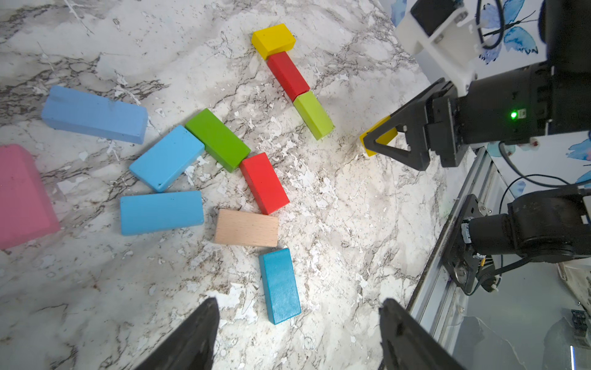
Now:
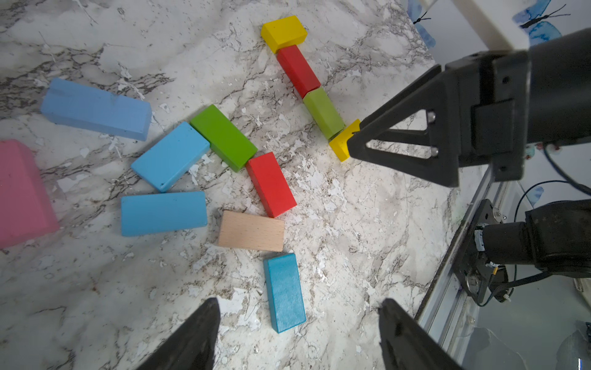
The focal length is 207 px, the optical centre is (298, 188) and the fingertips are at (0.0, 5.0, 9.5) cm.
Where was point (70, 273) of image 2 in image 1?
[71, 272]
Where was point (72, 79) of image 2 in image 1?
[70, 87]
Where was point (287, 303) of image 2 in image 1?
[282, 296]
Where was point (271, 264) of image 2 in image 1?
[266, 259]
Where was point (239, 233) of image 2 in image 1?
[235, 230]
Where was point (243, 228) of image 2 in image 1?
[238, 225]
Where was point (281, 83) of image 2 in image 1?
[272, 88]
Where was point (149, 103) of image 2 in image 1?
[145, 108]
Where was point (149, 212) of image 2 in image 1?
[147, 211]
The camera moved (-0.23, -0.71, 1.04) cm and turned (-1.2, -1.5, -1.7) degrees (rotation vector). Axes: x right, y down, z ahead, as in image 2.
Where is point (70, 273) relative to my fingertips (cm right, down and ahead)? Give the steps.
Same point in image 1: (71, 272)
Lens distortion: small
Without the rotation = (71, 272) rotated by (1.2, 1.5, 1.7) degrees = (82, 258)
Disparity in y = 258 - 273 = -15 px
Pixels from centre = 258 - 188 = 70 px
Depth = (focal length * move down - pixels from centre * move ahead) / disparity = (207 * (-0.71) - 70 * 1.04) / (-15) = (-146.97 - 72.8) / (-15) = -219.77 / (-15) = 14.7 cm
Right of the camera: about -16.2 cm
Down from the camera: about 5.6 cm
From the fingertips = (right, down, depth) - fingertips = (-16.2, 5.6, 14.7) - (0.0, 5.0, 9.5) = (-16.2, 0.6, 5.2) cm
Between the fingers? no
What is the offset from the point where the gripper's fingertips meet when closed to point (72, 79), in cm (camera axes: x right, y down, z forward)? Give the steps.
Same point in image 1: (70, 87)
Lens distortion: small
Without the rotation = (70, 87) rotated by (1.2, 1.5, 1.7) degrees = (82, 78)
Disparity in x = 82 - 72 = 10 px
Pixels from centre = 82 - 298 = -216 px
Depth = (focal length * move right - pixels from centre * move ahead) / disparity = (207 * (-0.23) - (-216) * 1.04) / 10 = (-47.61 - (-224.64)) / 10 = 177.03 / 10 = 17.7 cm
Right of the camera: about -19.3 cm
Down from the camera: about -8.7 cm
From the fingertips = (right, down, depth) - fingertips = (-19.3, -8.7, 17.7) - (0.0, 5.0, 9.5) = (-19.3, -13.7, 8.2) cm
Between the fingers? no
